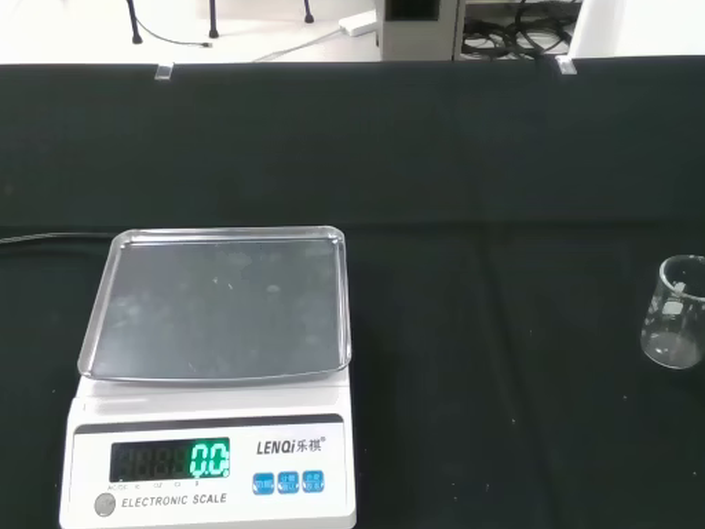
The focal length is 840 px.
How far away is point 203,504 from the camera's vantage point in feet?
1.78

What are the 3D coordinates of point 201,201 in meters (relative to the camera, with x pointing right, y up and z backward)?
(-0.148, 0.062, -0.828)

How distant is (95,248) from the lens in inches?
30.38

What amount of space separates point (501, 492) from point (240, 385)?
19.6 centimetres

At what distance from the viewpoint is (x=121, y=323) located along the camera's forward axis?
60.3cm

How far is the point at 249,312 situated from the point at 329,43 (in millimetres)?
2253

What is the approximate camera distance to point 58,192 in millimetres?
836

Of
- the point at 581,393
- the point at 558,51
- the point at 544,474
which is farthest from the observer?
the point at 558,51

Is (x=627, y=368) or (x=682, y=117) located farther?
(x=682, y=117)

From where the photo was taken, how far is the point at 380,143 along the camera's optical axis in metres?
0.91

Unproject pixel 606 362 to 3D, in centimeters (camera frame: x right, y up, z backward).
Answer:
(20.4, -7.9, -67.8)

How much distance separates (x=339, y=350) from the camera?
0.59 meters

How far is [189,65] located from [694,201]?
0.60 m

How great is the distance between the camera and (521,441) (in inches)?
24.31

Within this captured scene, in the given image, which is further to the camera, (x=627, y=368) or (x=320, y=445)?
(x=627, y=368)

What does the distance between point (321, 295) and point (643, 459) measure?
26.1cm

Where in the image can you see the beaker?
(686,312)

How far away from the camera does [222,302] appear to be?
0.62 metres
